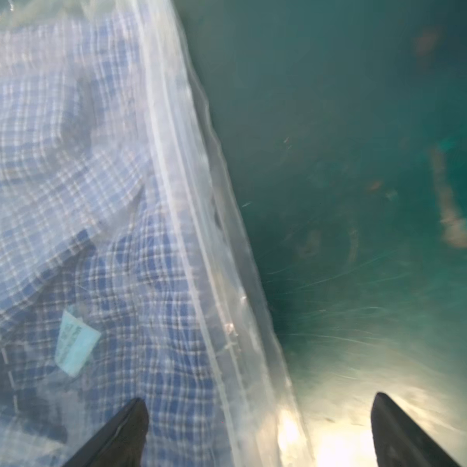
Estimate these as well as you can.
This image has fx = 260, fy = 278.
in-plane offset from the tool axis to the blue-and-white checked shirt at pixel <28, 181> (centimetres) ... 13.4 to the left; 4.6 up
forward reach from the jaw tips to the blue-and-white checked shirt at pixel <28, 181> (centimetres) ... 8.8
